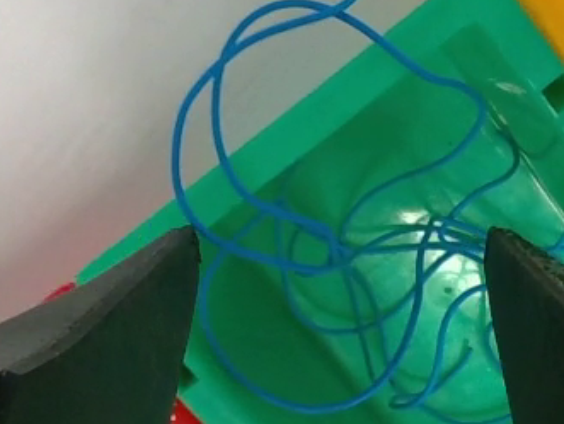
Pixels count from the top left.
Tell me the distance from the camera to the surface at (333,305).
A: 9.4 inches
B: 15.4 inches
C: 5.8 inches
A

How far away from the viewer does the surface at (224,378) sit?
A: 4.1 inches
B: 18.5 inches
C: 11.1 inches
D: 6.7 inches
D

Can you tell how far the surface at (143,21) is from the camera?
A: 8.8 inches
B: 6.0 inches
A

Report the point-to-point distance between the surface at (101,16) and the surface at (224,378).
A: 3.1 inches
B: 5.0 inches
B

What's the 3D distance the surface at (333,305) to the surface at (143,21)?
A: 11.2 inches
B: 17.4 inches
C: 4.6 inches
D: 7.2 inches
C

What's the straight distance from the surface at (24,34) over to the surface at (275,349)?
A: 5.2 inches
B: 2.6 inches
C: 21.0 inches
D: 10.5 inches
A

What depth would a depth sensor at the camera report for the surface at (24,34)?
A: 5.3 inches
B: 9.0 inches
B

